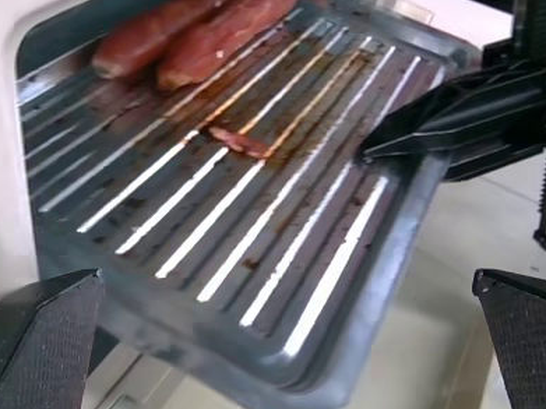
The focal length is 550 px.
From the lens, the surface at (x=342, y=50) is about 27cm away.
Along the camera's viewing axis, the surface at (x=119, y=134) is 20cm out.
By my estimate, the surface at (x=316, y=152) is 20cm from the camera.
The 3D distance between the surface at (x=267, y=14) and the surface at (x=353, y=183) comes to 11cm.
